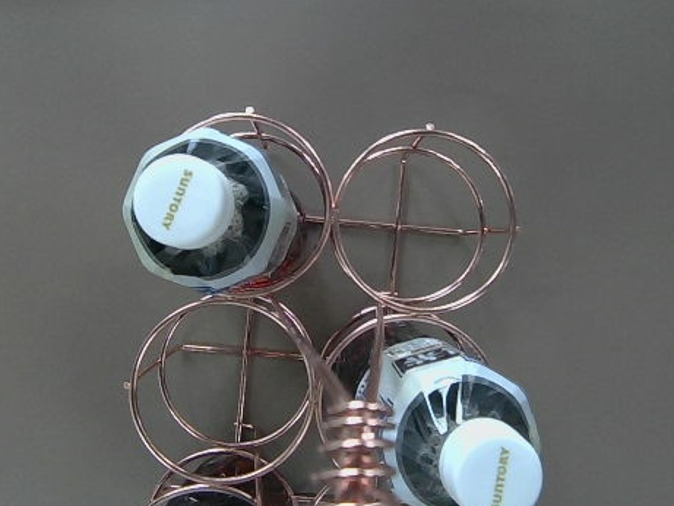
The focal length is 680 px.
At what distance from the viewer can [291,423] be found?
0.426 metres

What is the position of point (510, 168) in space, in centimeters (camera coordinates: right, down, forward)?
(11.1, -5.4, 43.6)

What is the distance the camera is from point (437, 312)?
429 mm

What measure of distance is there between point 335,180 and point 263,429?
16.5 centimetres

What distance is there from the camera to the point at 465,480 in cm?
23.8

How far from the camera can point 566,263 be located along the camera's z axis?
43.9 centimetres

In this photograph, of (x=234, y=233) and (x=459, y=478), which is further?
(x=234, y=233)

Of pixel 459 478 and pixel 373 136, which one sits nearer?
pixel 459 478

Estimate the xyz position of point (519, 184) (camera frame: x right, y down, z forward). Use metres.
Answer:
(0.117, -0.044, 0.437)

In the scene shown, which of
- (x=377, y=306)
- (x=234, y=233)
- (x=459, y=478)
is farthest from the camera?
(x=377, y=306)

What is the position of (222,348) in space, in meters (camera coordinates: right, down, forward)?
(-0.073, 0.061, 0.434)

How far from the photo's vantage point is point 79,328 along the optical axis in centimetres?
43.3

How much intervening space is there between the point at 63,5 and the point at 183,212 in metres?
0.269

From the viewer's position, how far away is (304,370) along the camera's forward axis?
0.437m

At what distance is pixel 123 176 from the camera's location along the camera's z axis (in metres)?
0.431

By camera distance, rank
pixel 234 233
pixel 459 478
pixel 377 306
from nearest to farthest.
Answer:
pixel 459 478
pixel 234 233
pixel 377 306

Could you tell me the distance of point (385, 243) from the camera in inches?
17.16

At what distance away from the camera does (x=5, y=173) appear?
429 millimetres

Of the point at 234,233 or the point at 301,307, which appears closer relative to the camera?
the point at 234,233

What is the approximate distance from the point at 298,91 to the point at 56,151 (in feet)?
0.526

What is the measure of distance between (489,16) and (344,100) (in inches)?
4.20

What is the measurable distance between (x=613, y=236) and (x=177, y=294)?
28.1 centimetres

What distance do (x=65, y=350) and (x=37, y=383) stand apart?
28mm
